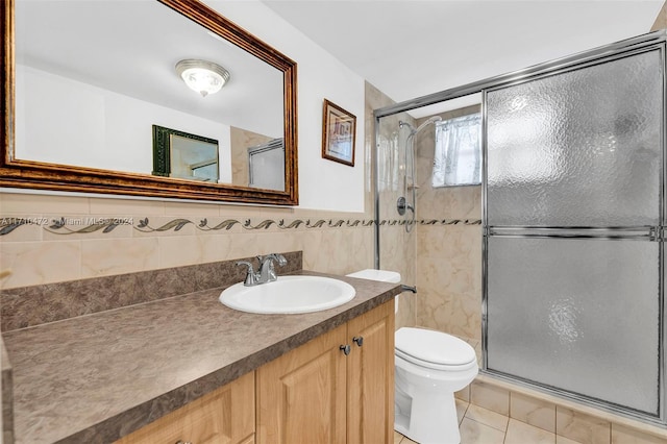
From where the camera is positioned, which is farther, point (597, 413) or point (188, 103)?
point (597, 413)

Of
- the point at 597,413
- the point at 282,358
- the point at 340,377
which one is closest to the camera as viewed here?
the point at 282,358

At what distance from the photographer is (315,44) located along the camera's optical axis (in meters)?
1.69

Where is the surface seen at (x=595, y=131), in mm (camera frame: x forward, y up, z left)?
(1380, 435, -1266)

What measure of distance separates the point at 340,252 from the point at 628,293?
143cm

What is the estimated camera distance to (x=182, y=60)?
109cm

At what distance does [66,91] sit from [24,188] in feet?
0.97

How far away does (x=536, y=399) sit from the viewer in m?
1.58

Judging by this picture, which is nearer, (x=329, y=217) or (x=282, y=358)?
(x=282, y=358)

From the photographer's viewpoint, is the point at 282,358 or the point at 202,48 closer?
the point at 282,358

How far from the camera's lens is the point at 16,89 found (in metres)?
0.74

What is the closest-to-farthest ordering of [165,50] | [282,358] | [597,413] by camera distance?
1. [282,358]
2. [165,50]
3. [597,413]

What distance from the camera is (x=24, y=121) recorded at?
29.5 inches

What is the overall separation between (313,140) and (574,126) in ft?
4.41

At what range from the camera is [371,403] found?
1.03 metres

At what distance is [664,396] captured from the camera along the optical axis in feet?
4.20

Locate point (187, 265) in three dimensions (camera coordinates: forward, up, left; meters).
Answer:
(1.06, -0.16, 0.54)

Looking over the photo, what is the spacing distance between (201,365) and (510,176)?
1727 millimetres

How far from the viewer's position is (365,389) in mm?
993

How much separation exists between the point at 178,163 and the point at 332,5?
1.09 meters

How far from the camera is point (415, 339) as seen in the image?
169cm

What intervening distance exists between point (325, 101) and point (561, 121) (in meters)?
1.26

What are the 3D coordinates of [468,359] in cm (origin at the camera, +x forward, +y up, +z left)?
(143, -69, -68)
